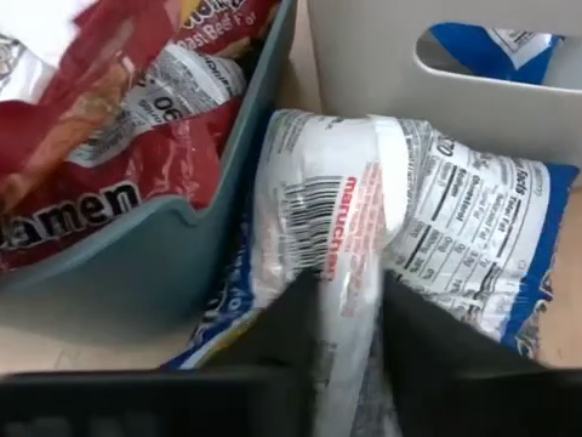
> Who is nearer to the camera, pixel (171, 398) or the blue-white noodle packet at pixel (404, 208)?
pixel (171, 398)
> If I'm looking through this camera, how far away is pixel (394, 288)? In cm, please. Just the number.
9.1
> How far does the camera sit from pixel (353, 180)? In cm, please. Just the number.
10.0
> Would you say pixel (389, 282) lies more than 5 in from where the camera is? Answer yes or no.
No
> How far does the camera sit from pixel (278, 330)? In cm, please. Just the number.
7.0
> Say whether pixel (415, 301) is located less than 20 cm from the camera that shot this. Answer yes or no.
Yes
